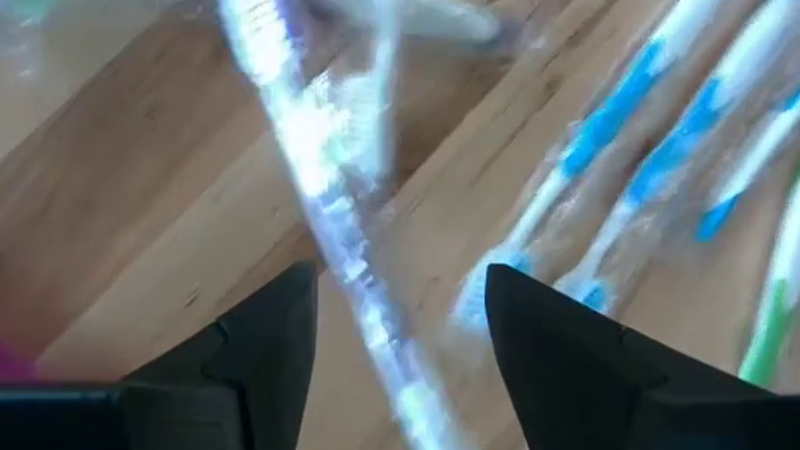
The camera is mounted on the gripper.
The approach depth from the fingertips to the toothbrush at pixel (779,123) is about 9.3 cm.
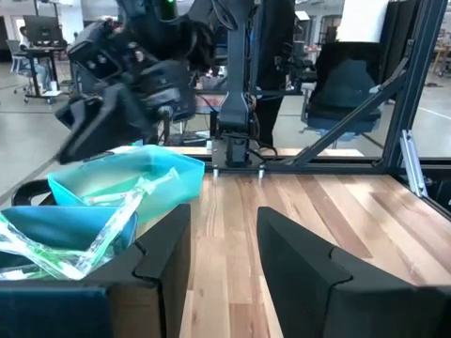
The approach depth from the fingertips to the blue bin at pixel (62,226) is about 28.7 cm.
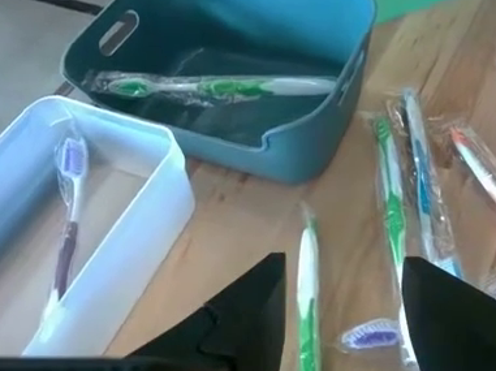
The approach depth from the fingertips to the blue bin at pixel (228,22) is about 30.2 cm.
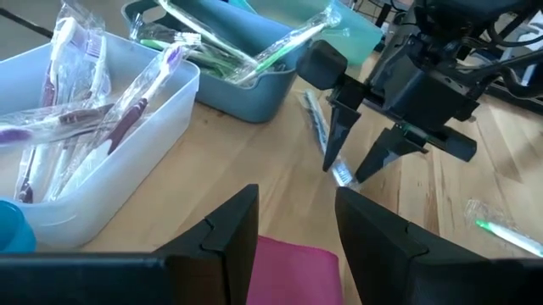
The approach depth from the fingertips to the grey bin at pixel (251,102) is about 20.8 cm.
